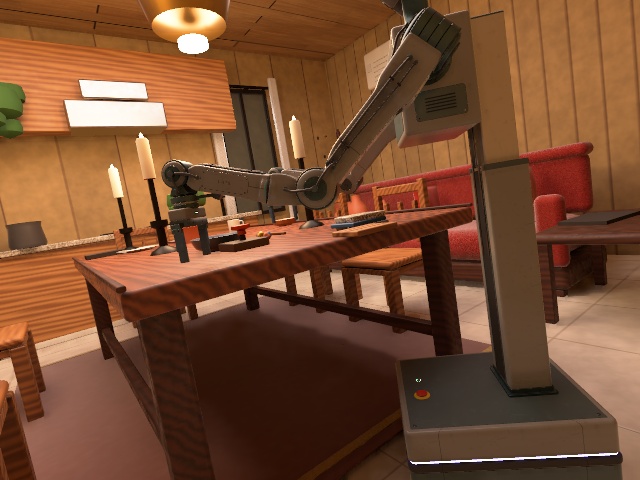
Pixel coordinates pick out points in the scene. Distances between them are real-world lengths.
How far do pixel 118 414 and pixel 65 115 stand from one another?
3006 mm

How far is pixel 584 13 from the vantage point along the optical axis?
311.4 cm

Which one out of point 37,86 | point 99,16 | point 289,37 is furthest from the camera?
point 289,37

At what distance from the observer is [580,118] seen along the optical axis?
3.278 m

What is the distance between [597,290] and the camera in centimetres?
246.8

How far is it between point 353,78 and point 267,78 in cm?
126.1

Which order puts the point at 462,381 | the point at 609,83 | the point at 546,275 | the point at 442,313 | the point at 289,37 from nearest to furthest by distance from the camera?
1. the point at 462,381
2. the point at 442,313
3. the point at 546,275
4. the point at 609,83
5. the point at 289,37

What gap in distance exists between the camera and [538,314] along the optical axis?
100.3 cm

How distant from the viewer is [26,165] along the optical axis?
3.608 meters

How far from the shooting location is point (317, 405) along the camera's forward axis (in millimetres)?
1604

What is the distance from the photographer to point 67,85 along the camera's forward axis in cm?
350.0

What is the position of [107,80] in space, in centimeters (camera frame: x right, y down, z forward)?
(-208.3, -156.4, 356.7)

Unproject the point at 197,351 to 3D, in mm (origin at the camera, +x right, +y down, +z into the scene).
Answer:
(-848, 772, 2518)

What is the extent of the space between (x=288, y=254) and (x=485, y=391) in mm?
713

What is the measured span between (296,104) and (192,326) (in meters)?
3.724

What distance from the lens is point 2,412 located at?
1.150 meters

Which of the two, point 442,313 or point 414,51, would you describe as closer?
point 414,51

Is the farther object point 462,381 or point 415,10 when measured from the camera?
point 462,381

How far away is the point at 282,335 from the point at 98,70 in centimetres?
326.7

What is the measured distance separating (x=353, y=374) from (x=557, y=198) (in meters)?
1.688

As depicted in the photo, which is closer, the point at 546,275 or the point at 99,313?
the point at 546,275

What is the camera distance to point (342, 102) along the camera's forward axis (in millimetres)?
5659

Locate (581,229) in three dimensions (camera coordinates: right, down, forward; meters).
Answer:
(1.409, -0.057, 1.961)
